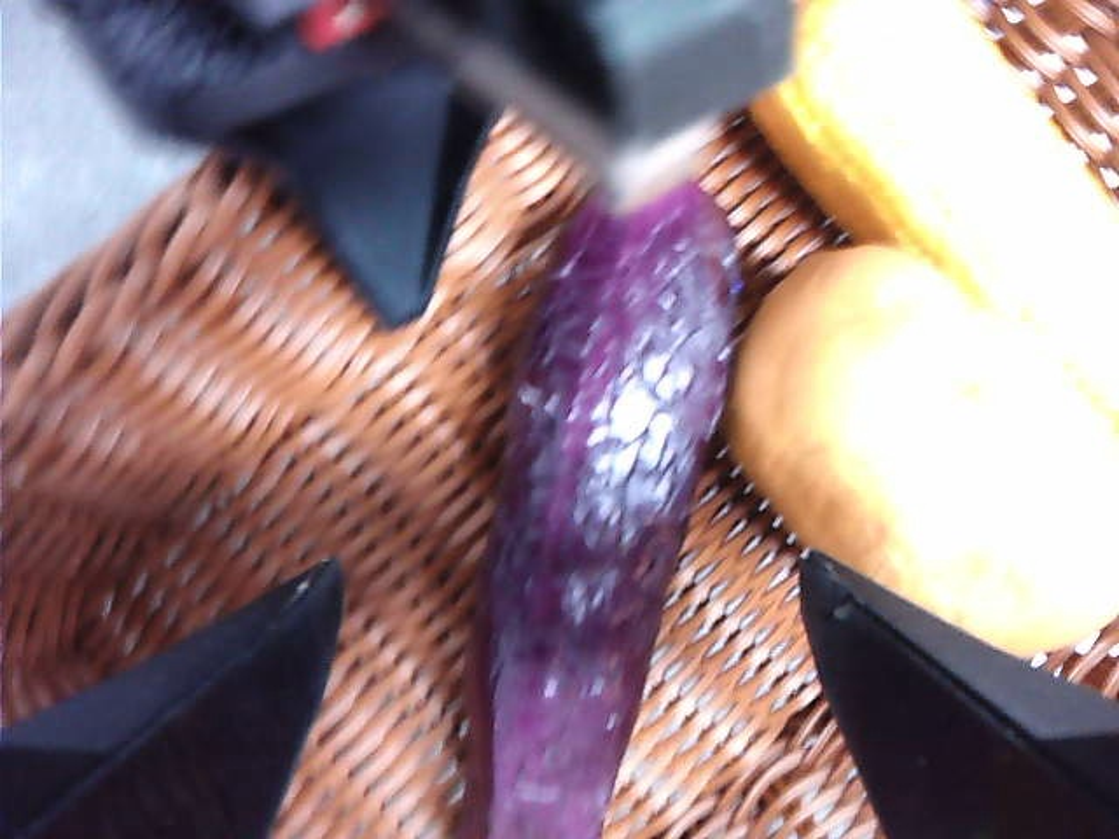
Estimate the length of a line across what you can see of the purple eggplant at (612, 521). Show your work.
True size ≈ 3.2 cm
Opposite edges: (501, 490), (681, 540)
Size in pixels = √((681 − 501)² + (540 − 490)²) = 187 px
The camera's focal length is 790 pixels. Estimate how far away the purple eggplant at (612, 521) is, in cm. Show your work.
Depth = focal length × true size ÷ size in pixels = 790 × 3.2 ÷ 187 = 13.5 cm
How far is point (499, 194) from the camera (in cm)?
15.9
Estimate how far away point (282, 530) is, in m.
0.160
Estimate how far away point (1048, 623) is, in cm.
12.9
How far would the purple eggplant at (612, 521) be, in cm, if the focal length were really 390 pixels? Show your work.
Depth = focal length × true size ÷ size in pixels = 390 × 3.2 ÷ 187 = 6.7 cm
